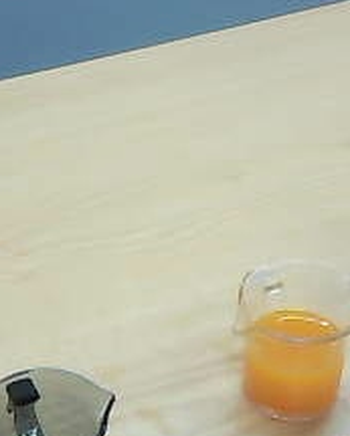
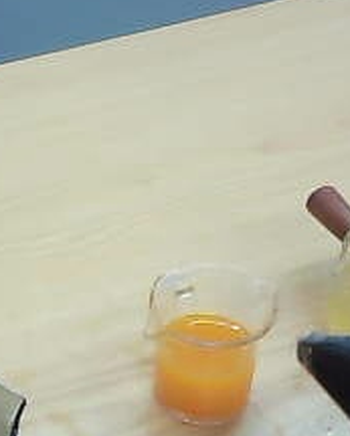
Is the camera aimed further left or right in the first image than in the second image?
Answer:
left
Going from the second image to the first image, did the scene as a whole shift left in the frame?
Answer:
no
